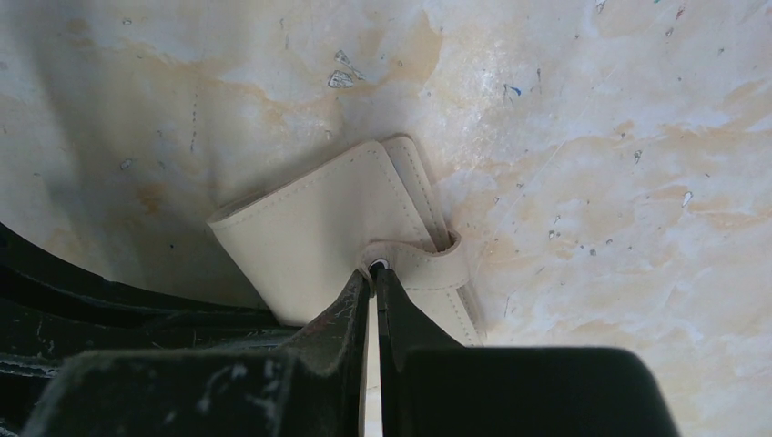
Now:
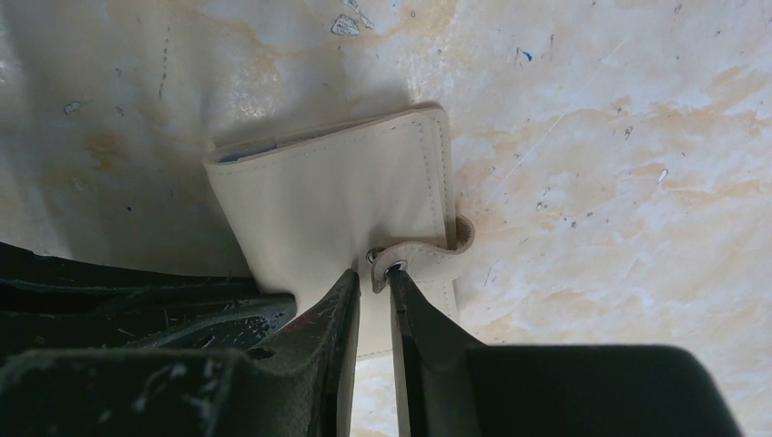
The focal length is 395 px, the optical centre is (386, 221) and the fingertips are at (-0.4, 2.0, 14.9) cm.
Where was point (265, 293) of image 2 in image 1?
[285, 325]
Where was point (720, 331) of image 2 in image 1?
out of view
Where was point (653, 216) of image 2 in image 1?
[684, 241]
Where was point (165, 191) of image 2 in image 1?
[199, 231]
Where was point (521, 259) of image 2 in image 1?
[539, 288]
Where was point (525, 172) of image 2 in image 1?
[531, 201]
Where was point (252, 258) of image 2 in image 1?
[266, 294]
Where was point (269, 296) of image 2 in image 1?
[290, 328]
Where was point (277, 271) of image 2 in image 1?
[291, 304]
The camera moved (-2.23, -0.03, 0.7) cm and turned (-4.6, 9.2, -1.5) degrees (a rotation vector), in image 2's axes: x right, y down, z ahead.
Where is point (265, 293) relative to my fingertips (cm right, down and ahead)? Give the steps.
Same point in image 1: (285, 325)
Lens distortion: small
With the camera's turn undone = (285, 325) rotated by (4.6, -9.2, 1.5) degrees = (214, 293)
Disparity in x = 214 − 265 = -51 px
Pixels from centre = 214 − 386 = -172 px
Depth = (focal length × move right − pixels from centre × move ahead) ÷ disparity = (395 × (-2.23) − (-172) × 0.7) ÷ (-51) = (-880.85 − (-120.4)) ÷ (-51) = -760.45 ÷ (-51) = 14.9 cm
Right of the camera = (x − centre x) × depth ÷ focal length = (265 − 386) × 14.9 ÷ 395 = -4.6 cm
Down from the camera = (y − centre y) × depth ÷ focal length = (293 − 221) × 14.9 ÷ 395 = 2.7 cm
Offset = (right, down, depth) − fingertips = (-4.6, 2.7, 14.9) − (-0.4, 2.0, 14.9) = (-4.2, 0.7, 0.0) cm
Would closing now pinch that exact spot? maybe
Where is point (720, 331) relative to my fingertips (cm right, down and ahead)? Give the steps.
Same point in image 1: out of view, so can't triangulate
Depth ≈ 23.1 cm
Right of the camera ≈ 19.8 cm
Down from the camera ≈ 6.6 cm
Offset = (right, down, depth) − fingertips = (19.8, 6.6, 23.1) − (-0.4, 2.0, 14.9) = (20.2, 4.6, 8.2) cm
Would closing now pinch that exact spot? no
